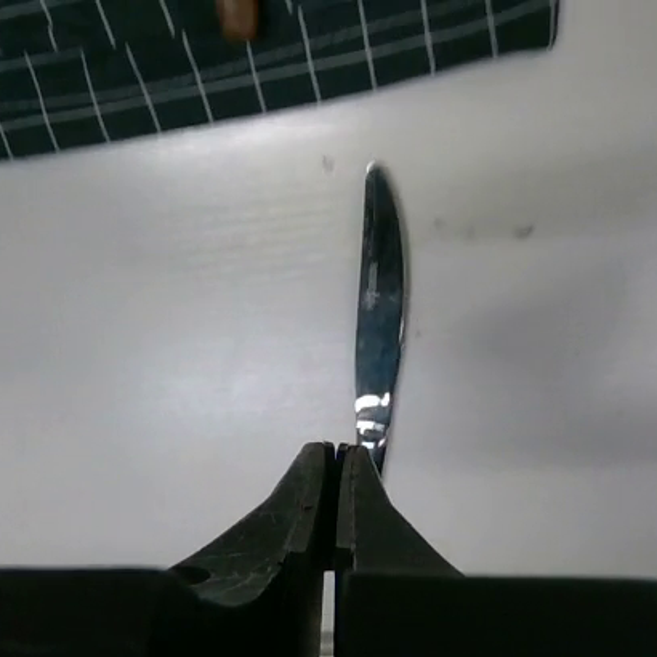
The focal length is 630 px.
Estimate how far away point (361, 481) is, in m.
0.117
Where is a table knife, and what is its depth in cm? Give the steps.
Pixel: (377, 306)
Opposite edges: (358, 316), (404, 319)
Size in pixels = √((404 − 358)² + (319 − 316)²) = 46 px
Physical size ≈ 1.6 cm
Depth = focal length × physical size ÷ size in pixels = 630 × 1.6 ÷ 46 = 21.9 cm
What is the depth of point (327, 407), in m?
0.231
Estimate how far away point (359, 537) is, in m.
0.090
